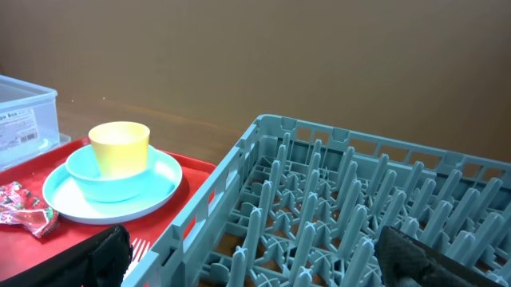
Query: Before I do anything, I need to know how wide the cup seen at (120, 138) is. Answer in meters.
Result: 0.068 m wide.
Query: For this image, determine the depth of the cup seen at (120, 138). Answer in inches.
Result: The camera is 14.5 in from the cup seen at (120, 138).
